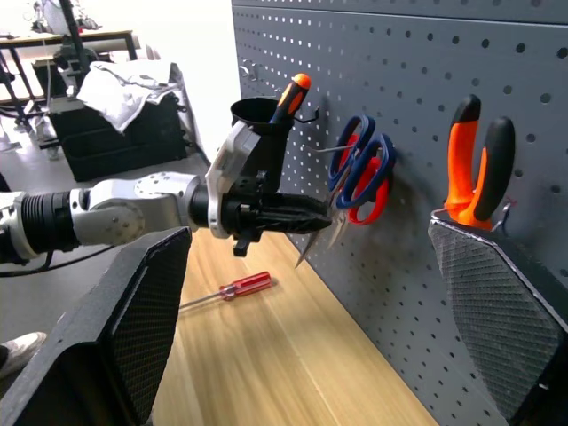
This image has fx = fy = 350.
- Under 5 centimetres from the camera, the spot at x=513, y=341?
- No
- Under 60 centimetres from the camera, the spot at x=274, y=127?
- Yes
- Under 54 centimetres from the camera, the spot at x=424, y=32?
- Yes
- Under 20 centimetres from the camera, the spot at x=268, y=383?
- No
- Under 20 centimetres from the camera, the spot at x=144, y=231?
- No
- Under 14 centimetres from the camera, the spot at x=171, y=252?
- Yes
